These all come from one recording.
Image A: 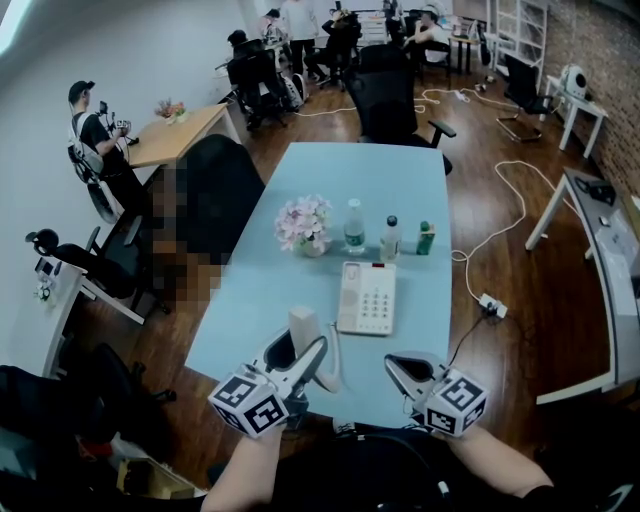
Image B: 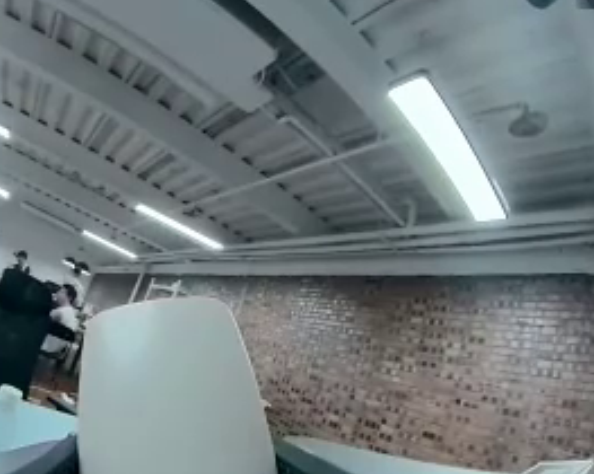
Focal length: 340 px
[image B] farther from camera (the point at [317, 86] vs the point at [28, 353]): point at [317, 86]
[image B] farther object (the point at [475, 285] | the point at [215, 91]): point at [475, 285]
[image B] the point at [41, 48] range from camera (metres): 2.07
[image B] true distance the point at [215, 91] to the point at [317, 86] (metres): 0.70
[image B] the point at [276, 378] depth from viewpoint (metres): 3.95
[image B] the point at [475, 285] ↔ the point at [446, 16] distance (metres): 2.40
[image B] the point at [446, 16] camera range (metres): 1.81
